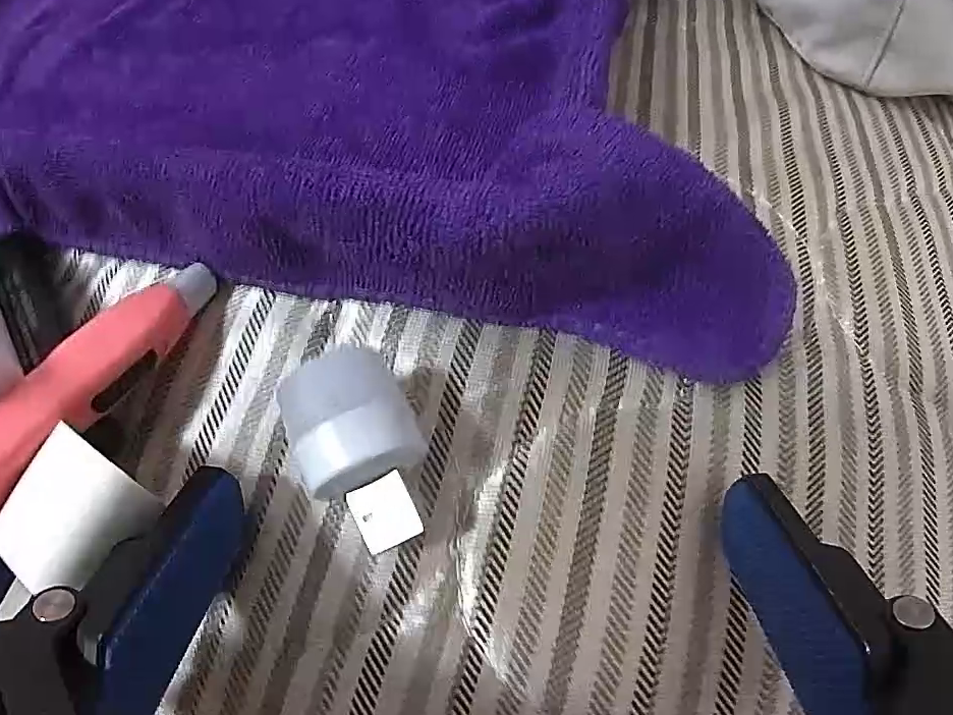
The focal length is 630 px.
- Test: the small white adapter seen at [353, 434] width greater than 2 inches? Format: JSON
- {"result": false}
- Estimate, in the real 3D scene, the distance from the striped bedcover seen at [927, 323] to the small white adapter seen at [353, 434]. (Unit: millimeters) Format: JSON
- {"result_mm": 147}
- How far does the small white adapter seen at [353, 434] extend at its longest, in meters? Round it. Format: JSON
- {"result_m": 0.04}
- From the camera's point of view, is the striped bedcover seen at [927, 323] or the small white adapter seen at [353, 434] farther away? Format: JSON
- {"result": "striped bedcover"}
